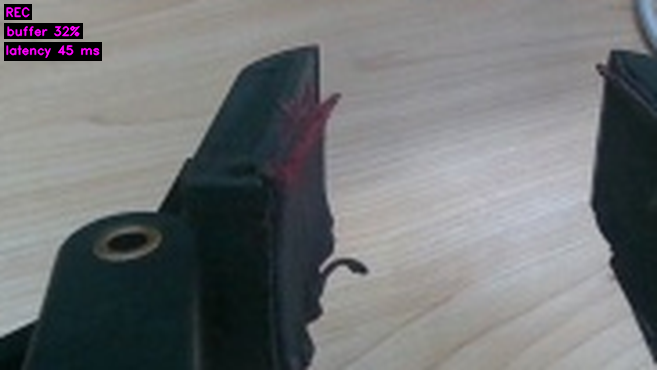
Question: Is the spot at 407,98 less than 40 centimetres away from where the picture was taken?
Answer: Yes.

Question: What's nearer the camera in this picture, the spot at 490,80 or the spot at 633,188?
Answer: The spot at 633,188.

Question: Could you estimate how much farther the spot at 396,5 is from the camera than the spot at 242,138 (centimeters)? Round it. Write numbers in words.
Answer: Twenty-two centimetres.

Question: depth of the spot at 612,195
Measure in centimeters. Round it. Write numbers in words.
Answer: Ten centimetres.

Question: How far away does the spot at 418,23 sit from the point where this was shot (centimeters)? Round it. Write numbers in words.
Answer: Twenty-nine centimetres.

